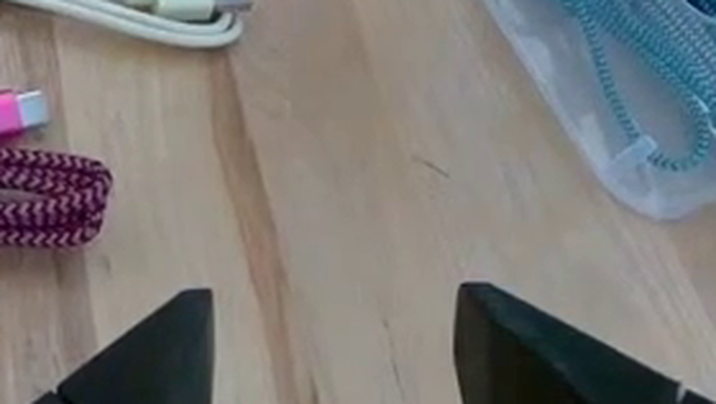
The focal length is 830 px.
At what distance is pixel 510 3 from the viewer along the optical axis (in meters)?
0.305

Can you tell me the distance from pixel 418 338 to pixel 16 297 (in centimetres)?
9.5

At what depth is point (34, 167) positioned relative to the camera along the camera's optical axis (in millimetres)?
162

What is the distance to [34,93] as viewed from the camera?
0.180 metres

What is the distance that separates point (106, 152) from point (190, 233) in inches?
1.10

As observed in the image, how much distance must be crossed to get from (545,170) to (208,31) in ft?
0.374

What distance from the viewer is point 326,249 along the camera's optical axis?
206 mm

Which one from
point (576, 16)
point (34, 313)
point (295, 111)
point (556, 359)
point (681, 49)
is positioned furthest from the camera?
point (576, 16)

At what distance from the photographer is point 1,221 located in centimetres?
15.4

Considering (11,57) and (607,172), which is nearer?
(11,57)

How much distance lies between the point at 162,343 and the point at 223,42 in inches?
5.89

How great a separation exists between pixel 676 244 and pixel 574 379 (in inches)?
8.38

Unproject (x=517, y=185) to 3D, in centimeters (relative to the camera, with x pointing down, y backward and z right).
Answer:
(-0.5, -25.5, 4.7)

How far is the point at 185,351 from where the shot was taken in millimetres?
83

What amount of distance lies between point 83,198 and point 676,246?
7.65 inches

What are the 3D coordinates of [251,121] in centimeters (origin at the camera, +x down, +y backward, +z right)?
(-2.1, -21.6, -2.8)

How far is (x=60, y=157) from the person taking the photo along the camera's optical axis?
0.536 ft

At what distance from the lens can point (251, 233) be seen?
198 mm

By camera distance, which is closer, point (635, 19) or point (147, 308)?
point (147, 308)

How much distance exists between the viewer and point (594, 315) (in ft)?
0.791

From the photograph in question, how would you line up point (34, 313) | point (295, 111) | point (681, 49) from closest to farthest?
point (34, 313) → point (295, 111) → point (681, 49)

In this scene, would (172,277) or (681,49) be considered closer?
(172,277)

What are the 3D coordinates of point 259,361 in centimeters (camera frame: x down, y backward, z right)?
(3.5, -18.1, -2.2)
